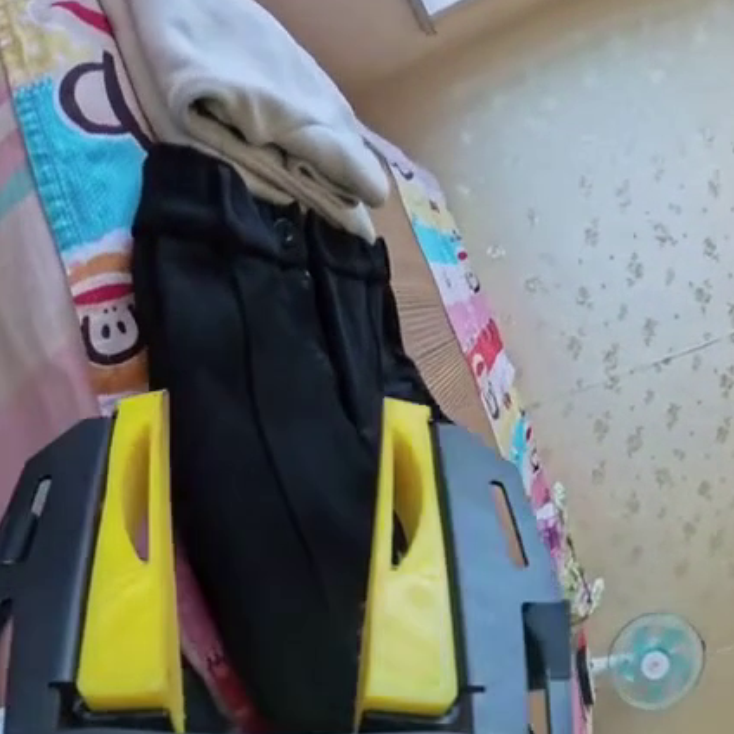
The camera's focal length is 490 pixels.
Prompt: closer one? the point at column 321, row 288 / the point at column 611, row 490
Answer in a sentence.
Response: Of the point at column 321, row 288 and the point at column 611, row 490, the one in front from the camera's view is the point at column 321, row 288.

Prompt: distance between the point at column 321, row 288 and the point at column 513, row 115 in meters? Round it. Answer in a sentence.
Response: The point at column 513, row 115 lies at a distance from the point at column 321, row 288 of about 1.6m.

Prompt: What's the distance to the point at column 520, row 158 from the camera position in meters? Round it. Answer in a sentence.
Response: As far as I can tell, the point at column 520, row 158 is 1.7m from the camera.

Prompt: Quick sanity check: the point at column 513, row 115 more than 3m out from the camera? True or false?
Response: False.

Prompt: What is the true 3D distance from the point at column 520, row 158 to the point at column 409, row 130 in meters? Round it. Answer in a sentence.
Response: The 3D distance between the point at column 520, row 158 and the point at column 409, row 130 comes to 0.4m.

Prompt: Taking 4m as the threshold, is the point at column 450, row 127 beyond it from the camera? True or false?
Response: False.

Prompt: the depth at the point at column 615, row 726 in meters? Round it. Answer in a sentence.
Response: The camera sees the point at column 615, row 726 at a depth of 1.7m.

